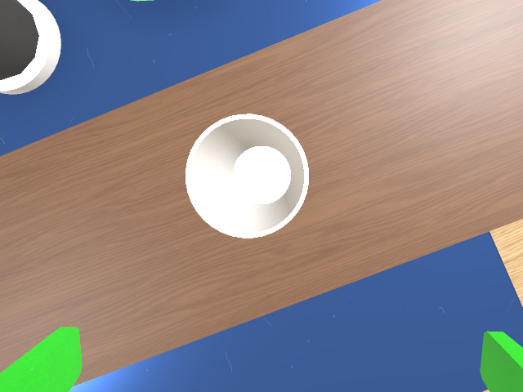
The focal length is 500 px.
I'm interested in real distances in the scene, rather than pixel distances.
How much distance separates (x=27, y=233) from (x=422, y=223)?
353 millimetres

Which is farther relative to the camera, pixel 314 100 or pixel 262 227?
pixel 314 100

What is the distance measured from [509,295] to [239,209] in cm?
24.6

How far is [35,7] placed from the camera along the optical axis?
430 mm

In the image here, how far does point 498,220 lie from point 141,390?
1.155ft

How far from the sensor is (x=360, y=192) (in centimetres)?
43.3

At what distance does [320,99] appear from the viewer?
0.432 m

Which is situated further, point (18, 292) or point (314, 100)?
point (18, 292)

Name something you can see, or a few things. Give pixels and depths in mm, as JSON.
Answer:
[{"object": "cup", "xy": [247, 175], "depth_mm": 437}]

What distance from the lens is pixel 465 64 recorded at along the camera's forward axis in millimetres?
419

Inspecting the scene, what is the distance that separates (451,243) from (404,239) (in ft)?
0.132

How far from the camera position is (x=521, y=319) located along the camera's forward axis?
16.77 inches

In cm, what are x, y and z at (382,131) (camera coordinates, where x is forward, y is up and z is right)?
(42.8, 5.6, 10.4)

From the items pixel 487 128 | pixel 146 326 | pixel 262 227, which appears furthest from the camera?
pixel 146 326

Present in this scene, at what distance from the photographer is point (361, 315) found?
0.438m

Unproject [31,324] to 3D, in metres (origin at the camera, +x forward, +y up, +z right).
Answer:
(0.465, -0.117, -0.210)

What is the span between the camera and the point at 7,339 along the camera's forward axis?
0.468 m

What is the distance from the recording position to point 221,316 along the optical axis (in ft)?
1.474
